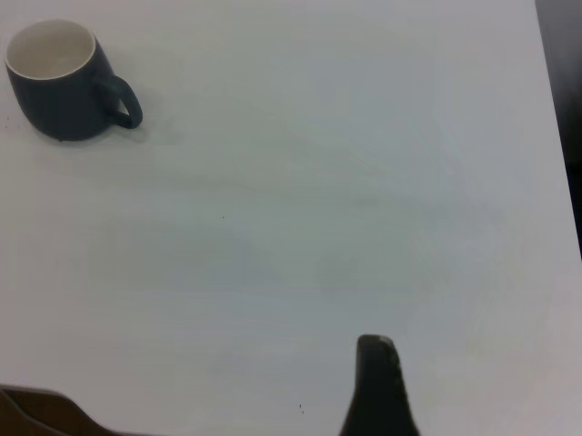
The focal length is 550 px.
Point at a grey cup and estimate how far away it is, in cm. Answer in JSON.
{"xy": [59, 86], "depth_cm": 49.2}
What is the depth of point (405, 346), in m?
0.47
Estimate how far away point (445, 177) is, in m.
0.56
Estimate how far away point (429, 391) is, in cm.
45.8
